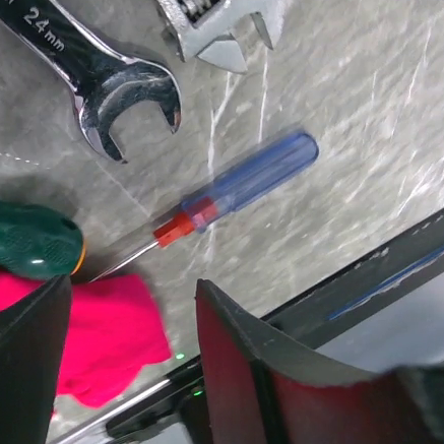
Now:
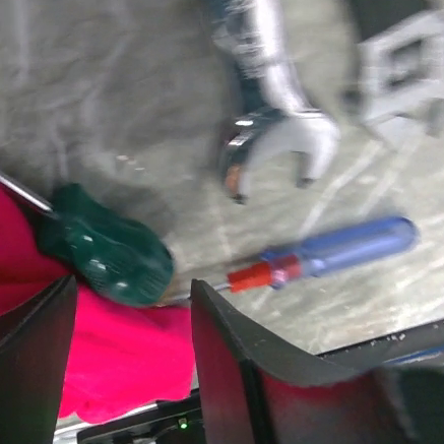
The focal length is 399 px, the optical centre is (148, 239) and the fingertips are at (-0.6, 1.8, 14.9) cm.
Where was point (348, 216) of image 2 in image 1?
[247, 146]
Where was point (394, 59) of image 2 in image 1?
out of view
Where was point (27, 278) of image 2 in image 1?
out of view
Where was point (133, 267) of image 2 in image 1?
[35, 243]
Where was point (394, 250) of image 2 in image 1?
[304, 166]
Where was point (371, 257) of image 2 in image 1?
[283, 179]
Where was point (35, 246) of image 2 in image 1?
out of view
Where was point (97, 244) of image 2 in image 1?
out of view
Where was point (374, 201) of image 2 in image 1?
[263, 125]
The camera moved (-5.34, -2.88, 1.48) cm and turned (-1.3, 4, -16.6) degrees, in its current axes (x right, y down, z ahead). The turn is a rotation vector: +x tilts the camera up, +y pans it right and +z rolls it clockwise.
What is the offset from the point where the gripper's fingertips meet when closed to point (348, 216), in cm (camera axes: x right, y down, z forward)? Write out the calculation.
Match in image 1: (247, 146)
Lens distortion: small
With the camera's turn undone = (247, 146) rotated by (1.3, -4, 16.6) degrees = (242, 166)
Shift in x = 242 - 348 = -106 px
Pixels from centre = 242 - 148 = 94 px
Depth = (focal length * move right - pixels from centre * move ahead) / shift = (399 * (-5.34) - 94 * 1.48) / (-106) = (-2130.66 - 139.12) / (-106) = -2269.78 / (-106) = 21.4 cm
Right of the camera = (x - centre x) * depth / focal length = (348 - 148) * 21.4 / 399 = 10.7 cm
Down from the camera = (y - centre y) * depth / focal length = (216 - 239) * 21.4 / 399 = -1.2 cm
Offset = (right, down, depth) - fingertips = (10.7, -1.2, 21.4) - (-0.6, 1.8, 14.9) = (11.3, -3.0, 6.5) cm
Would closing now pinch that exact spot? no
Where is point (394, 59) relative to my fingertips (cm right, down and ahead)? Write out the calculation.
Match in image 1: out of view, so can't triangulate
Depth by eye: about 13.2 cm
Right of the camera: about 8.3 cm
Down from the camera: about -6.0 cm
Offset = (right, down, depth) - fingertips = (8.3, -6.0, 13.2) - (-0.6, 1.8, 14.9) = (8.9, -7.8, -1.7) cm
Would closing now pinch that exact spot? no
